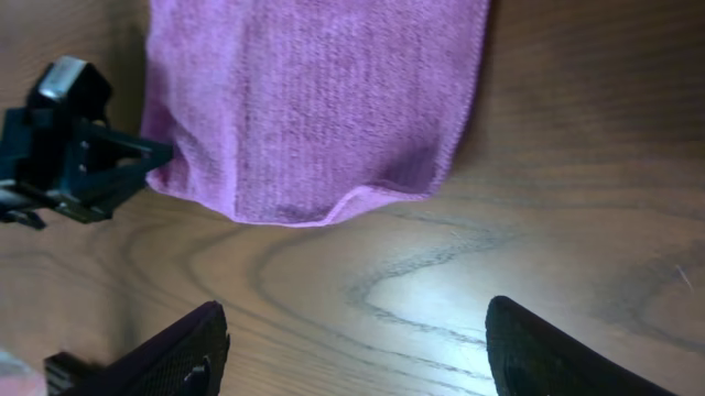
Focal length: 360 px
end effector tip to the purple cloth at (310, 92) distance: 0.18 meters
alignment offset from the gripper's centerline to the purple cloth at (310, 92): 0.03 meters to the left; 0.04 meters up
